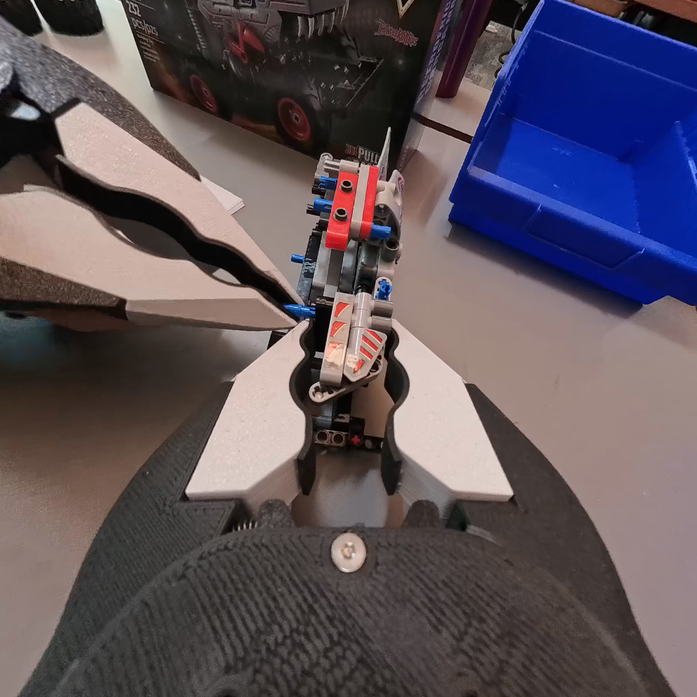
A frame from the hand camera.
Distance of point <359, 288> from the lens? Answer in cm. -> 12.6 centimeters
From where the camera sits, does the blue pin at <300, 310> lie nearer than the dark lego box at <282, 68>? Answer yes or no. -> yes
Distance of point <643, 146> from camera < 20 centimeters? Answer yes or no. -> no
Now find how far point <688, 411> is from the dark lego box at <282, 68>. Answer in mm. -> 398 millimeters
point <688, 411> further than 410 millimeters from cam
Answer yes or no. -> no
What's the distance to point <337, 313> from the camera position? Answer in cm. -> 11.4 centimeters
